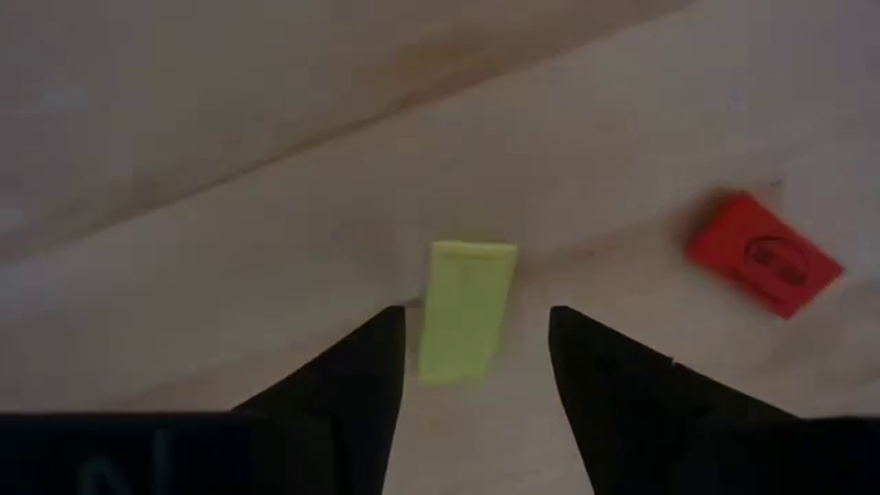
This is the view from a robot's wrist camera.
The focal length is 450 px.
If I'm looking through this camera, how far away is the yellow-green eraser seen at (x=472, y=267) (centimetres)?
About 11.8 cm from the camera.

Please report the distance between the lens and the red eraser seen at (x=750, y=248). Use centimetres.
About 12.2 cm.

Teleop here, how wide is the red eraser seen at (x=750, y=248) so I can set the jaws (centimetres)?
I'd say 2.0 cm.

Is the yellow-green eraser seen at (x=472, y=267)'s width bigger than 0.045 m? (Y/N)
N

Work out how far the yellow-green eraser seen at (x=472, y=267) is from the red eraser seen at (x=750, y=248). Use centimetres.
7.8 cm or so.

